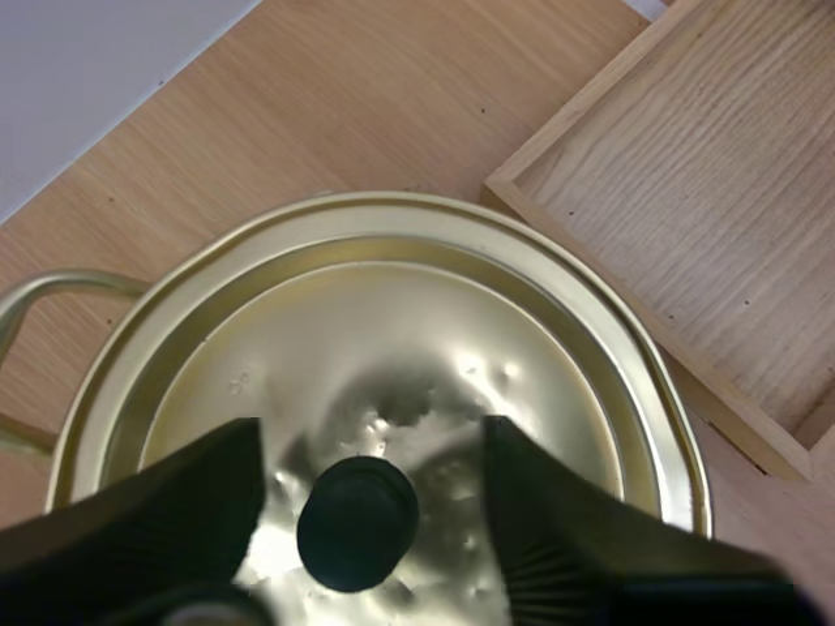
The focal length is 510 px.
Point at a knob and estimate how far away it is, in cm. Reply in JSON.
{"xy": [359, 521], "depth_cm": 10.4}
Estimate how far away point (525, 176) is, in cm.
20.8
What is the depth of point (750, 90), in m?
0.219
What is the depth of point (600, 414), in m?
0.136
